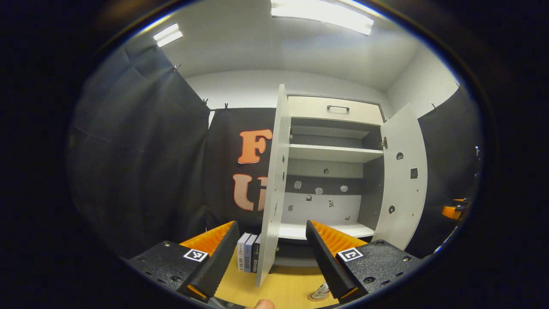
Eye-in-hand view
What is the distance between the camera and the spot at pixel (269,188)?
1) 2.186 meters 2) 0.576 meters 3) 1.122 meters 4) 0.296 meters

4) 0.296 meters

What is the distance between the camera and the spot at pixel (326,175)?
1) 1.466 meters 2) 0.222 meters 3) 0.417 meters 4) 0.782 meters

4) 0.782 meters

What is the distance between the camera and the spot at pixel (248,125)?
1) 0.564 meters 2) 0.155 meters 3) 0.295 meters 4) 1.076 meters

4) 1.076 meters

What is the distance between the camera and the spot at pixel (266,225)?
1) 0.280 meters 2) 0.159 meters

1) 0.280 meters

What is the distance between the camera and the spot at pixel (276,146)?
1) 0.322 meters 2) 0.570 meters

1) 0.322 meters

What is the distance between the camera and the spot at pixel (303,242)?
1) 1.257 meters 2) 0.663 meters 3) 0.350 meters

2) 0.663 meters

